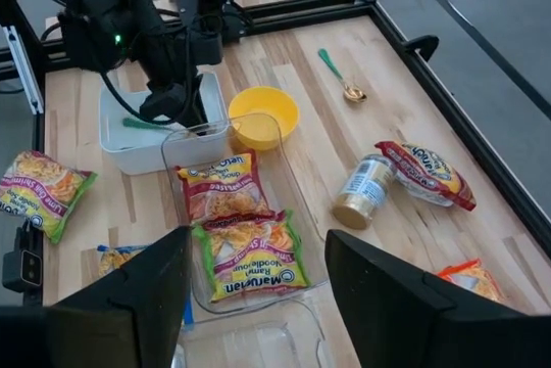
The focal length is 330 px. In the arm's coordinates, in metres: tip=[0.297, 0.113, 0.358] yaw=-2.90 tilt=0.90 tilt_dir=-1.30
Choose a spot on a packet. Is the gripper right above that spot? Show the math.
Packet: at (435, 183)
Spot straight below the gripper: (245, 347)
Offset right in the image: about 0.268 m
Offset up in the image: about 0.201 m
Image right, in the arm's axes = (cos(yaw), sin(yaw)) = (cos(-2.90), sin(-2.90)) = (-0.971, -0.239)
Image up, in the arm's axes = (-sin(yaw), cos(yaw)) = (0.239, -0.971)
Move = offset right * image right + offset up * image up = 0.268 * (-0.971, -0.239) + 0.201 * (0.239, -0.971) = (-0.212, -0.259) m
Target = tip + move = (0.297, 0.113) + (-0.212, -0.259) = (0.085, -0.146) m
Length of the move = sqrt((-0.212)^2 + (-0.259)^2) = 0.335 m
Lined up (within 0.02 m)? 0.335 >= 0.02, so no
